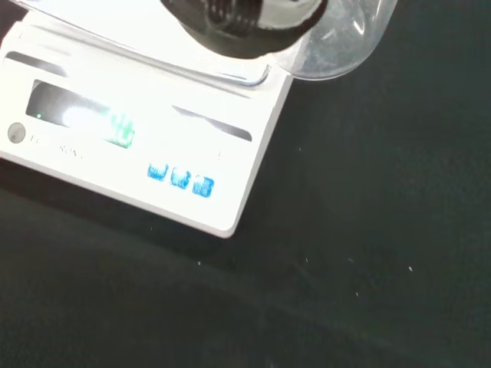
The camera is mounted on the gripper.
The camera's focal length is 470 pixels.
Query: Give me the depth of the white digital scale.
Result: The depth is 31.5 centimetres.
